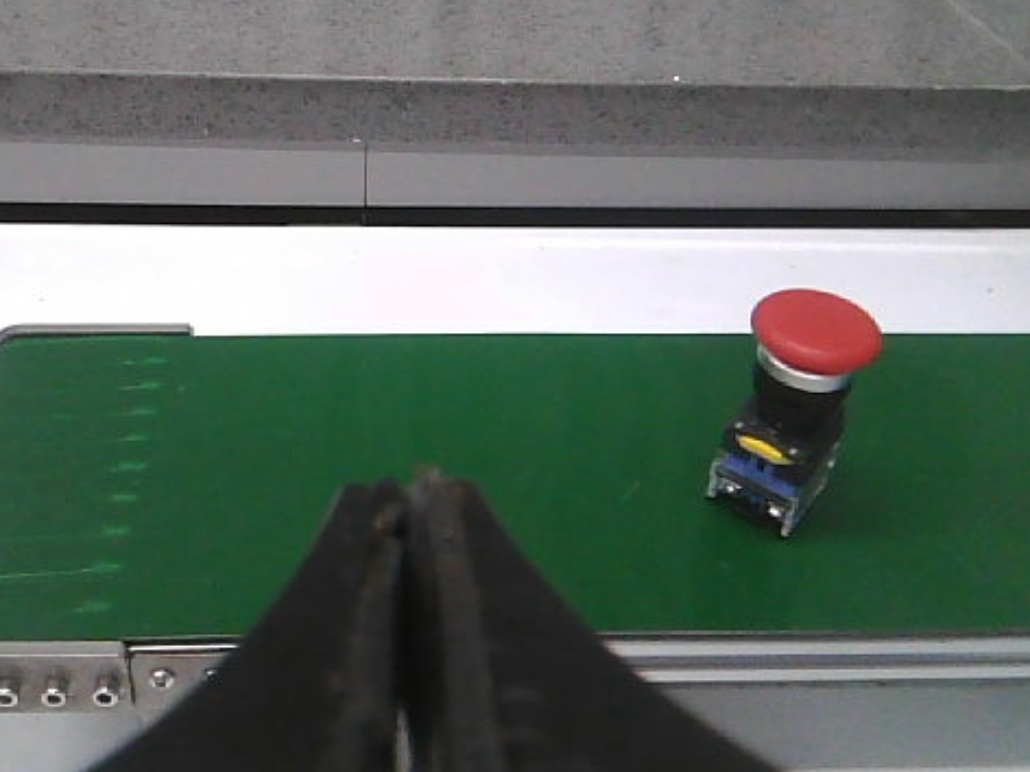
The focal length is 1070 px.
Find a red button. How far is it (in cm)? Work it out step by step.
Position in the image: (817, 332)
Endpoints: (756, 332), (880, 332)
Apparent span = 880 − 756 = 124 px
Real span ≈ 3.8 cm
Depth = focal length × real span ÷ apparent span = 1070 × 3.8 ÷ 124 = 32.8 cm
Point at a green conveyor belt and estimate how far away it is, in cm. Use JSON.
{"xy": [138, 487], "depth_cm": 37.0}
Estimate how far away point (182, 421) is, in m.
0.398
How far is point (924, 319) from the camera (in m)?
0.580
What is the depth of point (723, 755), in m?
0.067
